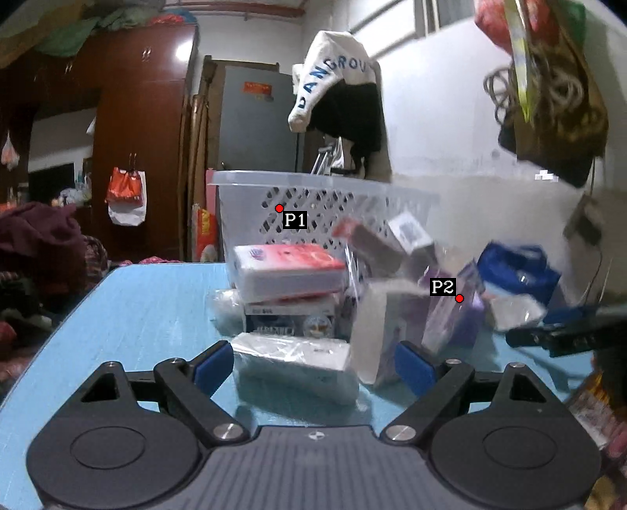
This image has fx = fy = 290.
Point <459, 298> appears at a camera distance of 206 mm.
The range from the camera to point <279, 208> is 281 mm.
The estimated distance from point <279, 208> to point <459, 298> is 184 mm.
